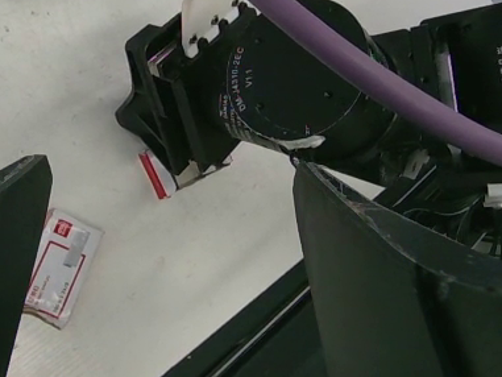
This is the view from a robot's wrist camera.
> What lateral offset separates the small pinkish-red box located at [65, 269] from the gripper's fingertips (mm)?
left by 75 mm
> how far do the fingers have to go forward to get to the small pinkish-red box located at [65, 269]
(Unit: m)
approx. 0.051 m
